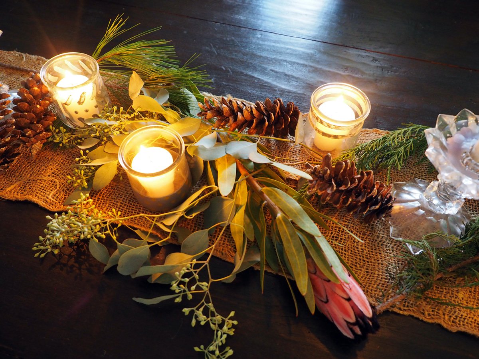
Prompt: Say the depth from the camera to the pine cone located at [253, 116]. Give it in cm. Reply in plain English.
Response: The pine cone located at [253, 116] lies at roughly 57.1 centimetres from the camera.

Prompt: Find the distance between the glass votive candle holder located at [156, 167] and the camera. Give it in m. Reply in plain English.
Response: The glass votive candle holder located at [156, 167] sits 0.524 metres from the camera.

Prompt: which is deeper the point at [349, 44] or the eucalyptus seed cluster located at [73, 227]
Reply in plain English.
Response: When the point at [349, 44] and the eucalyptus seed cluster located at [73, 227] are compared by camera distance, the farther is the point at [349, 44].

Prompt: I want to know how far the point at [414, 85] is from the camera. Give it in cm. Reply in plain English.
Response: Seen from the camera, the point at [414, 85] lies at a depth of 68.0 centimetres.

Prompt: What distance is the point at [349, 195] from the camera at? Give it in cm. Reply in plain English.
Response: The camera sees the point at [349, 195] at a depth of 52.1 centimetres.

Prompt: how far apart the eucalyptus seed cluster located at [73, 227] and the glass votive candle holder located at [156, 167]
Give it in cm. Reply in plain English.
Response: A straight line from the eucalyptus seed cluster located at [73, 227] to the glass votive candle holder located at [156, 167] would be 9.6 centimetres long.

